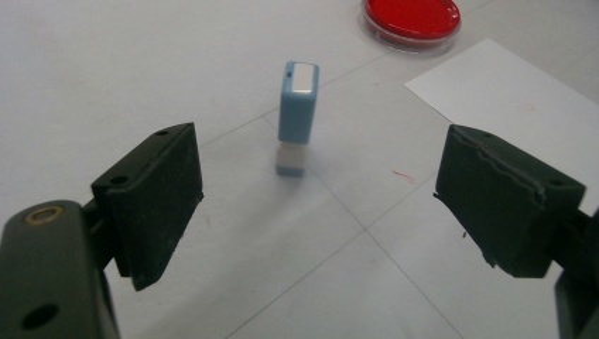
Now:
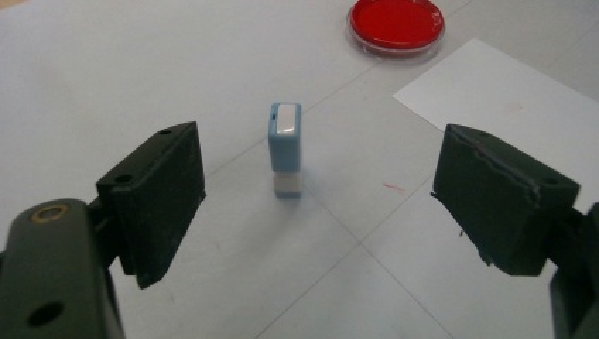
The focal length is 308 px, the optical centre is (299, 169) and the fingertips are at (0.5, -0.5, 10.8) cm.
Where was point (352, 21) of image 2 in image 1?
[367, 5]
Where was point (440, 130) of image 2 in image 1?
[452, 123]
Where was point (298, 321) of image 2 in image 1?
[293, 309]
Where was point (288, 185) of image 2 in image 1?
[293, 160]
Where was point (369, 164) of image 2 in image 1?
[378, 149]
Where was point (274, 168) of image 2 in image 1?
[281, 137]
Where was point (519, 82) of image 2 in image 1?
[532, 85]
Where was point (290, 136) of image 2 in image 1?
[307, 97]
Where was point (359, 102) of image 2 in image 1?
[370, 87]
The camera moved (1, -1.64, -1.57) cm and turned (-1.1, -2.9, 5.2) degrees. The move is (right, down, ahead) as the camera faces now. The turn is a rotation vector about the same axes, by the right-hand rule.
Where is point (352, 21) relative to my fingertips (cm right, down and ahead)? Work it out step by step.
In image 1: (367, 5)
Lens distortion: small
Corrected for the turn = (367, 5) rotated by (1.1, 2.9, -5.2) degrees = (369, -11)
Shift in y = -11 − 21 = -32 px
Pixels from centre = -11 − 169 = -180 px
Depth = (focal length × move down − pixels from centre × move ahead) ÷ shift = (308 × (-1.64) − (-180) × (-1.57)) ÷ (-32) = (-505.12 − 282.6) ÷ (-32) = -787.72 ÷ (-32) = 24.6 cm
Right of the camera = (x − centre x) × depth ÷ focal length = (352 − 299) × 24.6 ÷ 308 = 4.2 cm
Down from the camera = (y − centre y) × depth ÷ focal length = (21 − 169) × 24.6 ÷ 308 = -11.8 cm
From the fingertips = (right, down, depth) − fingertips = (4.2, -11.8, 24.6) − (0.5, -0.5, 10.8) = (3.7, -11.3, 13.8) cm
Would the fingertips close on that exact spot? no
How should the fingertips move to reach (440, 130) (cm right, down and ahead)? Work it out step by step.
In image 1: (452, 123)
Lens distortion: small
Corrected for the turn = (452, 123) rotated by (1.1, 2.9, -5.2) degrees = (467, 101)
Shift in y = 101 − 130 = -29 px
Pixels from centre = 101 − 169 = -68 px
Depth = (focal length × move down − pixels from centre × move ahead) ÷ shift = (308 × (-1.64) − (-68) × (-1.57)) ÷ (-29) = (-505.12 − 106.76) ÷ (-29) = -611.88 ÷ (-29) = 21.1 cm
Right of the camera = (x − centre x) × depth ÷ focal length = (440 − 299) × 21.1 ÷ 308 = 9.7 cm
Down from the camera = (y − centre y) × depth ÷ focal length = (130 − 169) × 21.1 ÷ 308 = -2.7 cm
From the fingertips = (right, down, depth) − fingertips = (9.7, -2.7, 21.1) − (0.5, -0.5, 10.8) = (9.2, -2.2, 10.3) cm
Would the fingertips close on that exact spot? no
